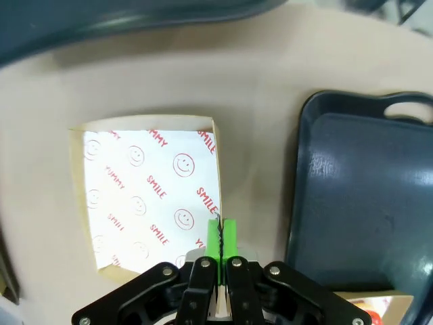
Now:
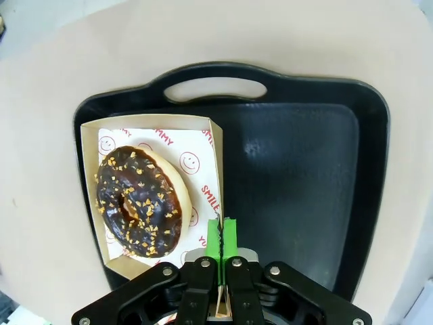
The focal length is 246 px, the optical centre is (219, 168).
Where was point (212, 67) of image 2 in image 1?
[427, 98]
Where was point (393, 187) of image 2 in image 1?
out of view
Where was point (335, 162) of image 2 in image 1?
out of view
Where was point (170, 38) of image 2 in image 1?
[381, 64]
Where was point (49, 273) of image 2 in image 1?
hidden
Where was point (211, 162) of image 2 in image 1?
moved
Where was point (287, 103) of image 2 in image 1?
out of view
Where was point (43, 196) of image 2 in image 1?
[185, 200]
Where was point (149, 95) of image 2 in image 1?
[378, 106]
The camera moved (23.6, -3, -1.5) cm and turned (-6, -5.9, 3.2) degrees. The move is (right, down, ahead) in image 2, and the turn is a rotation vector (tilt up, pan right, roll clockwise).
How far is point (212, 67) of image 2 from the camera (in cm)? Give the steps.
Match in image 1: (427, 98)
Lens distortion: too large to triangulate
Depth ≈ 16.8 cm
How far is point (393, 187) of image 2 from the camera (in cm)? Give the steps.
Match in image 1: out of view, so can't triangulate
Depth ≈ 19.2 cm
